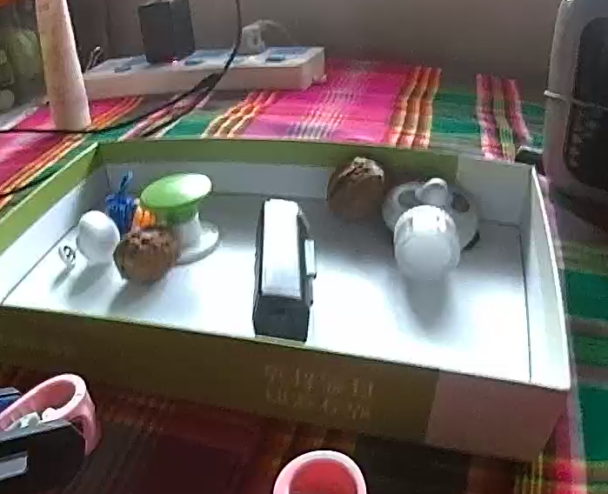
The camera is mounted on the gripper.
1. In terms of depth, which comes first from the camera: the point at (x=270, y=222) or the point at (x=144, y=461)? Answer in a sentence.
The point at (x=144, y=461) is nearer the lens.
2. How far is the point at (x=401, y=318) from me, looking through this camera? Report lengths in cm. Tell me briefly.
20.4 centimetres or so.
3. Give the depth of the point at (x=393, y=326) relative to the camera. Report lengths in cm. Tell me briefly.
Looks like 20.0 centimetres.
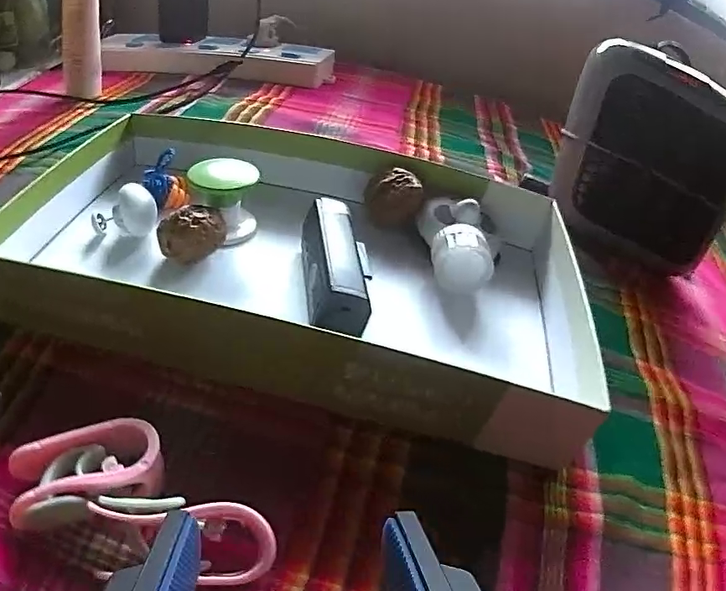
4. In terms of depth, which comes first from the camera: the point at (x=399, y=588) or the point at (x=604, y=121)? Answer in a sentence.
The point at (x=399, y=588) is nearer the lens.
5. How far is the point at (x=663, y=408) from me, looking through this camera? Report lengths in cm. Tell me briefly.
21.0 centimetres or so.
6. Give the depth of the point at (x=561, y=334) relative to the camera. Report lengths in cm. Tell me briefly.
Looks like 21.0 centimetres.
